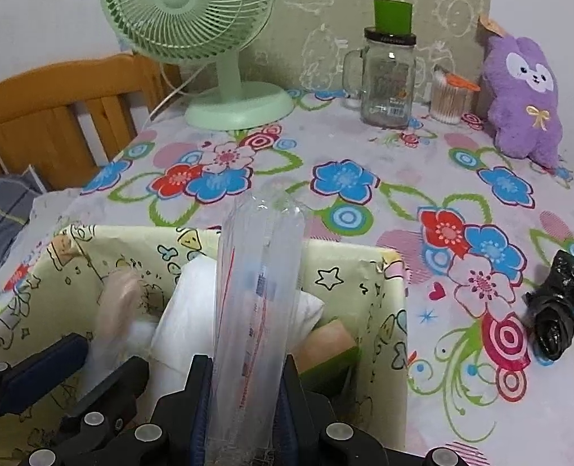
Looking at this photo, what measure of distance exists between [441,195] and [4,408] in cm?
40.5

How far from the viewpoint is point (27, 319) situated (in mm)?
146

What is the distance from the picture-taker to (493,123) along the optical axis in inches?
17.99

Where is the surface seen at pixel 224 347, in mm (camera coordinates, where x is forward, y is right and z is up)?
(114, -21, -39)

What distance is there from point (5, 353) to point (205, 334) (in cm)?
11.3

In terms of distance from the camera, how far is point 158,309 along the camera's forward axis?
0.692 ft

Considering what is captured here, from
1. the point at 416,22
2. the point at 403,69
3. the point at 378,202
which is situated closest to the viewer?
the point at 378,202

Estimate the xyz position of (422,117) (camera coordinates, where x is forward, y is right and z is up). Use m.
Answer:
(0.519, 0.224, 0.194)

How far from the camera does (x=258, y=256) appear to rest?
12.1cm

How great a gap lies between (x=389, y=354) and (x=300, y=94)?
1.776 ft

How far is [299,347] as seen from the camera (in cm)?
15.9

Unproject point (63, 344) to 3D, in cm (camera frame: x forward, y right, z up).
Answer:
(12.8, -10.1, -4.9)

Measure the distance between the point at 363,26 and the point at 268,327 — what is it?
0.567 metres

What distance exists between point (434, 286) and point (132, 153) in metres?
0.421

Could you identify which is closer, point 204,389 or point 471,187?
point 204,389

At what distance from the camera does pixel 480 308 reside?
249 millimetres

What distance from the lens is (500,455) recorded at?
0.162 meters

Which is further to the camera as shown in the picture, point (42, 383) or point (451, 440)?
point (451, 440)

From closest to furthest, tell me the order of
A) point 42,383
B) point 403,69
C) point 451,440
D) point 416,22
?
point 42,383 → point 451,440 → point 403,69 → point 416,22

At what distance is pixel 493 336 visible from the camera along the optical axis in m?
0.230

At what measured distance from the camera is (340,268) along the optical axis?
0.167 metres

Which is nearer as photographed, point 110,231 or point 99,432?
point 99,432

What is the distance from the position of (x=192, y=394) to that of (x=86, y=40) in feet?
2.521
